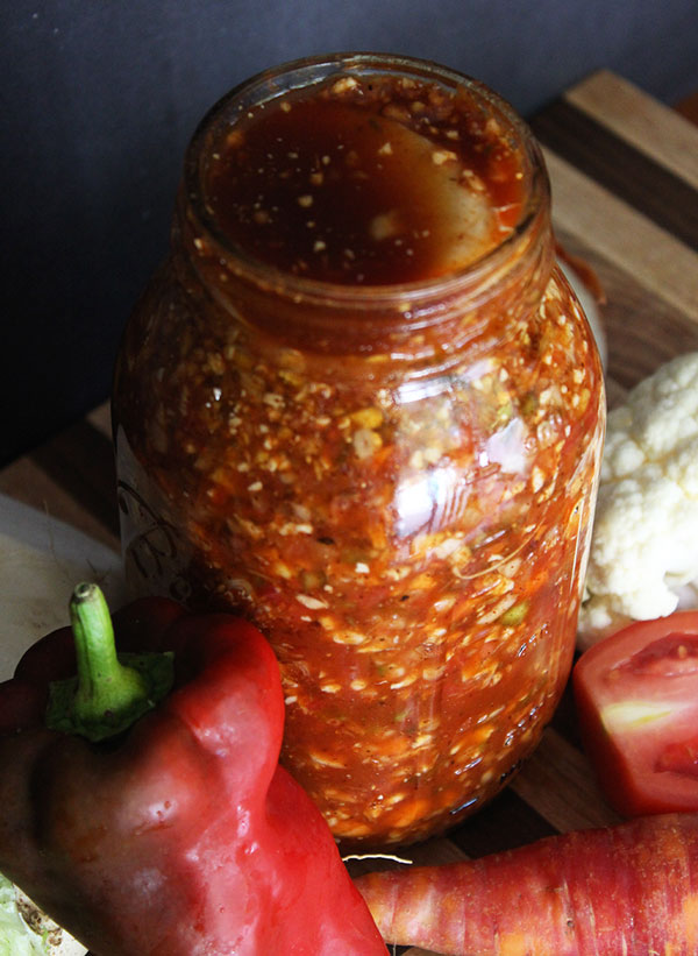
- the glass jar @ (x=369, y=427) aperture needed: 0.108 m
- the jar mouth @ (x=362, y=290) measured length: 0.079 m
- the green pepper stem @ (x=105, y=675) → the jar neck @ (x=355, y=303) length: 0.099 m
